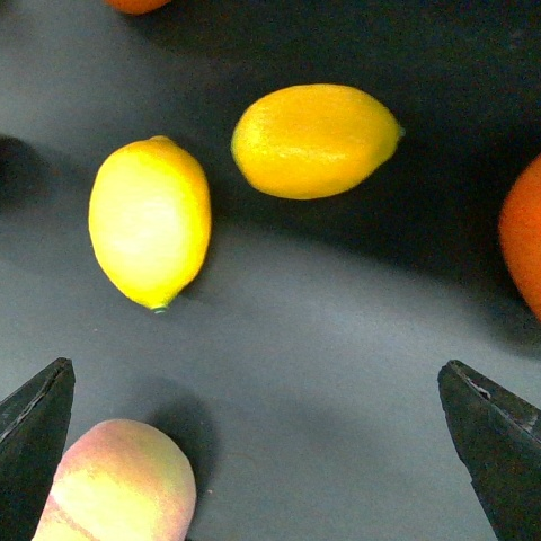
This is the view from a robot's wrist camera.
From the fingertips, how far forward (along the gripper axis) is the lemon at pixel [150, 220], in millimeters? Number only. 128
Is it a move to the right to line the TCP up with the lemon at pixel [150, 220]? no
